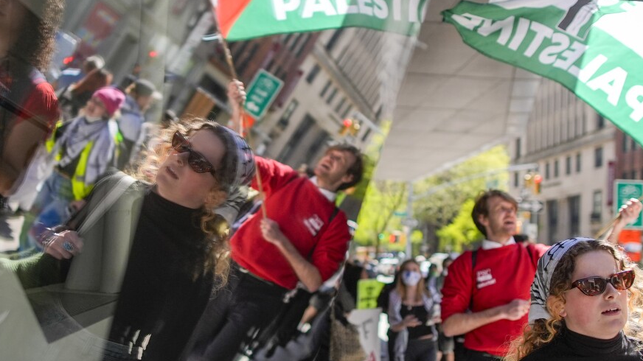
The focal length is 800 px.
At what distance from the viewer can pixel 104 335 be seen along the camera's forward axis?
2.49 m

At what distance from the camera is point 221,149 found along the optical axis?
2.77m

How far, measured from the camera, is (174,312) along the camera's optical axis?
108 inches

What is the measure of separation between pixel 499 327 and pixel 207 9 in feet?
7.95

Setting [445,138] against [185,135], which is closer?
[185,135]

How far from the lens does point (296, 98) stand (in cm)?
377

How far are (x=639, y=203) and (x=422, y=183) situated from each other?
5393 cm

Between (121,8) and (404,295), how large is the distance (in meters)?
4.94

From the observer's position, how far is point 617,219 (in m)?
3.84

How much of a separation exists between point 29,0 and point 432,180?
5501 cm

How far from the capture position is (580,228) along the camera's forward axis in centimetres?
6481

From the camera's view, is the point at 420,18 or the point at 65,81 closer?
the point at 420,18

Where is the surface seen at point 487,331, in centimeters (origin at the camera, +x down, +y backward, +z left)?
(84, -446, -93)

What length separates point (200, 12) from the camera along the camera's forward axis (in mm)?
4564

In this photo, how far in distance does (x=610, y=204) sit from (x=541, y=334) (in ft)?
183

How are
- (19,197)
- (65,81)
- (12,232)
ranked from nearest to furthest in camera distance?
(12,232) → (19,197) → (65,81)

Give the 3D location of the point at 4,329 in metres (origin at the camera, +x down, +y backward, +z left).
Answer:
(0.42, -2.25, 0.89)

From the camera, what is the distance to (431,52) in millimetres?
9292

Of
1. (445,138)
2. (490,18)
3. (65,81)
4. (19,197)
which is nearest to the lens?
(19,197)

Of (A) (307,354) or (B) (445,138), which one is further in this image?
(B) (445,138)

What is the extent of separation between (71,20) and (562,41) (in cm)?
258

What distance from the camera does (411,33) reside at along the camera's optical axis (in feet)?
15.0

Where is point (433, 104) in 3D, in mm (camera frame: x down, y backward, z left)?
(-1078, -11432, -1604)
